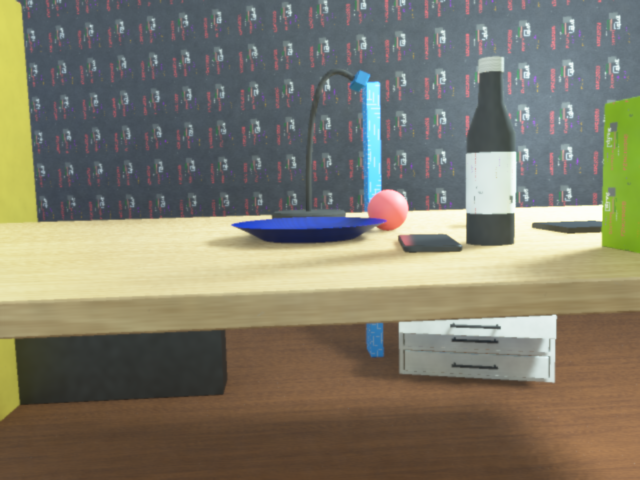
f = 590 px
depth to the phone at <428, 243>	70 cm.
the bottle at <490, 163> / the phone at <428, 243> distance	13 cm.
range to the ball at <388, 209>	93 cm.
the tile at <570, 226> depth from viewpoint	86 cm.
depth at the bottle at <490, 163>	71 cm.
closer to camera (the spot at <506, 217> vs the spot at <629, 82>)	The spot at <506, 217>.
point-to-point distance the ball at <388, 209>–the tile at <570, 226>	27 cm.
